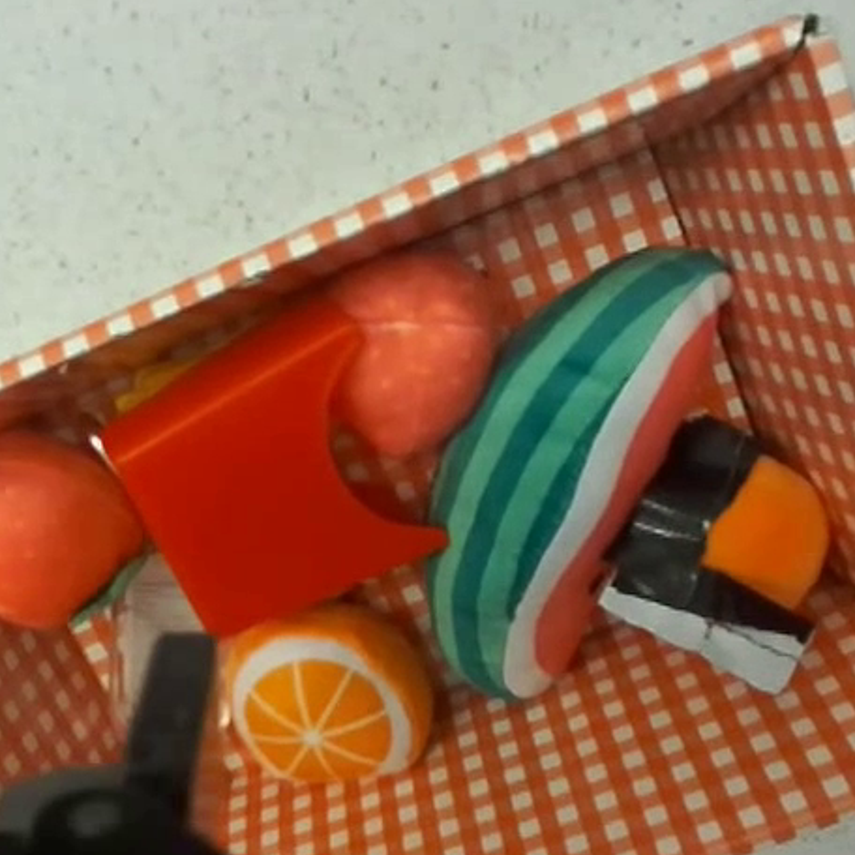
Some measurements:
the watermelon plushie @ [561, 473] len (inches): 5.0
depth order the box @ [842, 340] vs the orange-slice toy @ [332, 704] - farther: orange-slice toy
the watermelon plushie @ [561, 473] depth from viewpoint (inches): 13.5
depth to the red holder @ [261, 479] (inches): 13.7
the watermelon plushie @ [561, 473] breadth (inches): 1.8
